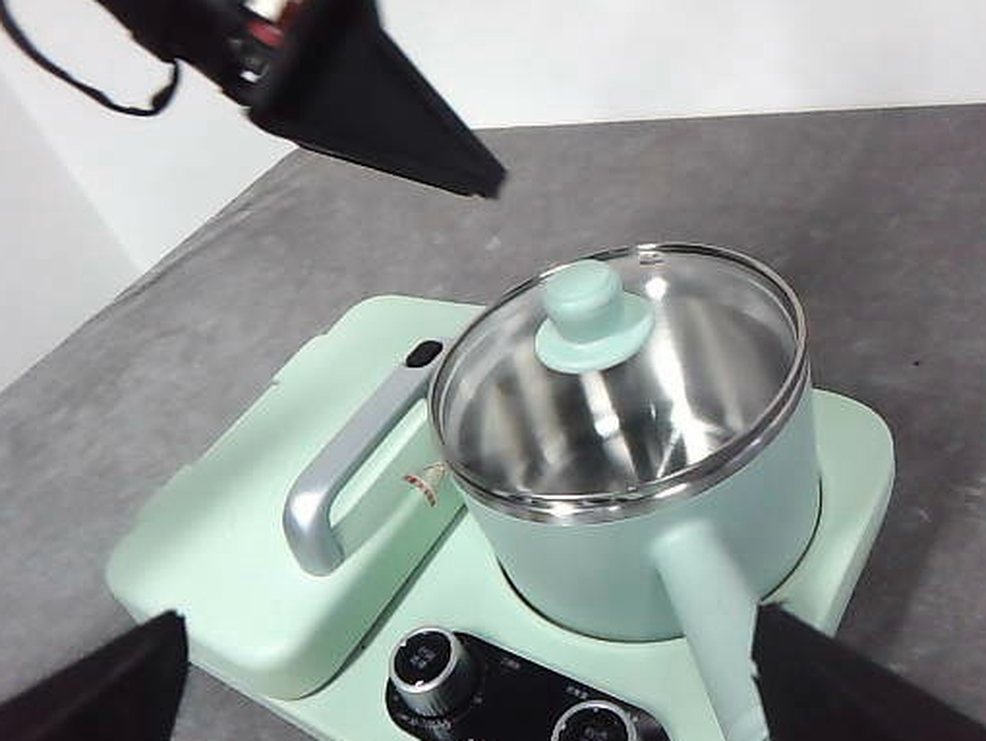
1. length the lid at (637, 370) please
155 millimetres
